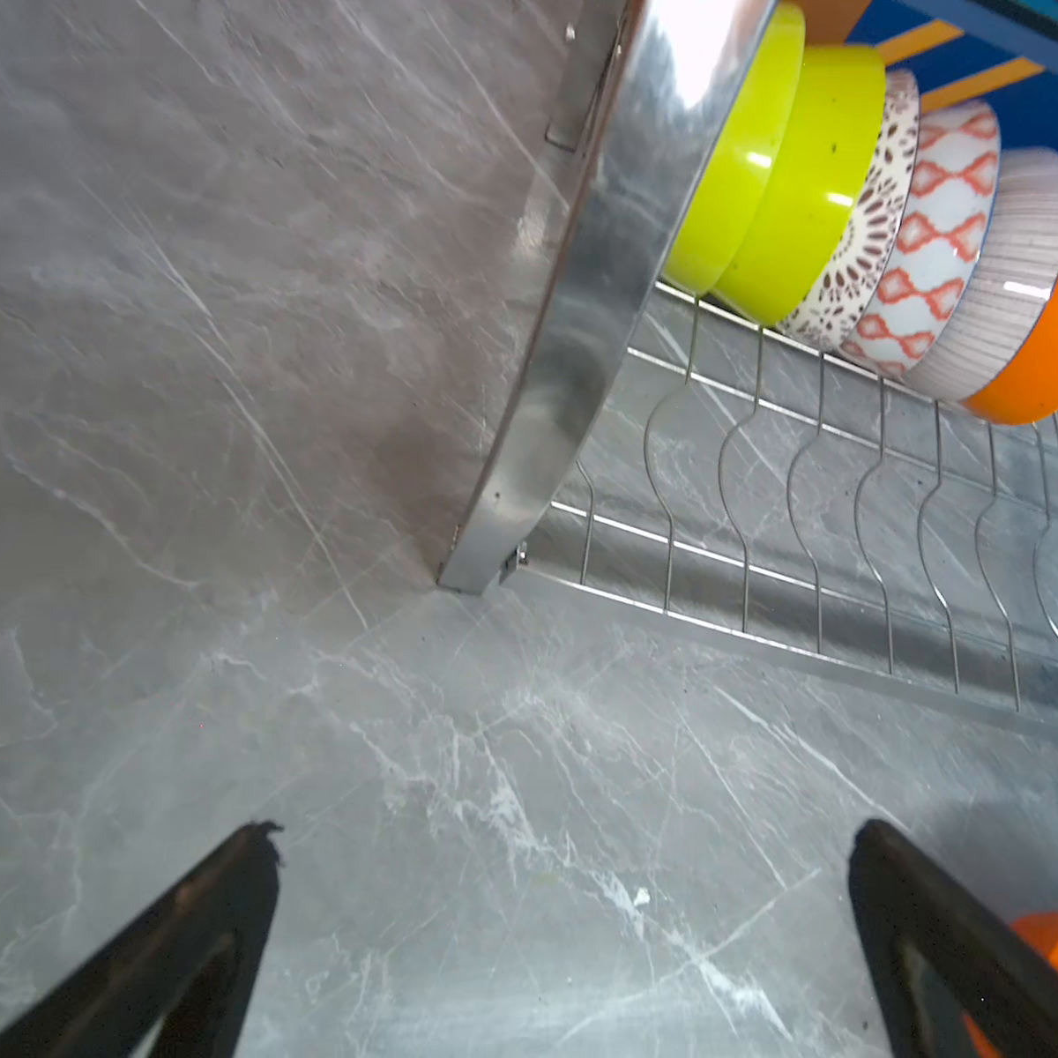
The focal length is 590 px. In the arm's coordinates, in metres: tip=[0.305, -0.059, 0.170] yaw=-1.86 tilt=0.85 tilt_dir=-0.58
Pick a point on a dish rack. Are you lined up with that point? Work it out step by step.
Dish rack: pixel (730, 490)
Spot straight below the gripper: (443, 785)
Gap right in the image ~ 0.144 m
Gap up in the image ~ 0.137 m
Image right, in the arm's axes = (cos(yaw), sin(yaw)) = (cos(-1.86), sin(-1.86)) = (-0.285, -0.958)
Image up, in the arm's axes = (-sin(yaw), cos(yaw)) = (0.958, -0.285)
Move = gap right * image right + gap up * image up = 0.144 * (-0.285, -0.958) + 0.137 * (0.958, -0.285) = (0.090, -0.177) m
New position = tip + move = (0.305, -0.059) + (0.090, -0.177) = (0.395, -0.236) m
Distance to move = sqrt(0.090**2 + (-0.177)**2) = 0.199 m
Lined up (within 0.02 m)? 0.199 >= 0.02, so no
